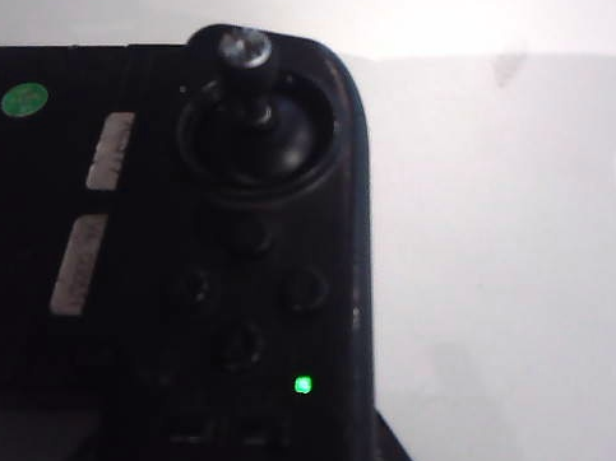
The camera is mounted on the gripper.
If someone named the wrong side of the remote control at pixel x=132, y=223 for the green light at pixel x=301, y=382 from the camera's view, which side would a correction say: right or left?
Right.

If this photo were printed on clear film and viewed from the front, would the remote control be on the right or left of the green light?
Left.

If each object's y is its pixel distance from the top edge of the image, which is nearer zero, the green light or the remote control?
The remote control.

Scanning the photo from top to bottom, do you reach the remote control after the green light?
No.

